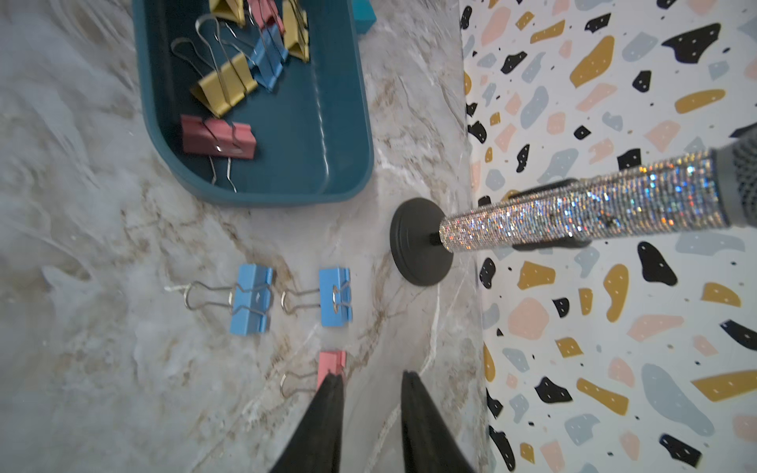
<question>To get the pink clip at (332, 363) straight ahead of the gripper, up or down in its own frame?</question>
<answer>To aim directly at the pink clip at (332, 363), the end effector must shift, in its own frame, down.</answer>
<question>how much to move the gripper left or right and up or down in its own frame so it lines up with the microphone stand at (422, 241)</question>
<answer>It's 6.1 cm to the right and 7.2 cm down.</answer>
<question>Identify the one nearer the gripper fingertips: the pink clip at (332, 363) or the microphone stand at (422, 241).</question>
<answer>Closest is the pink clip.</answer>
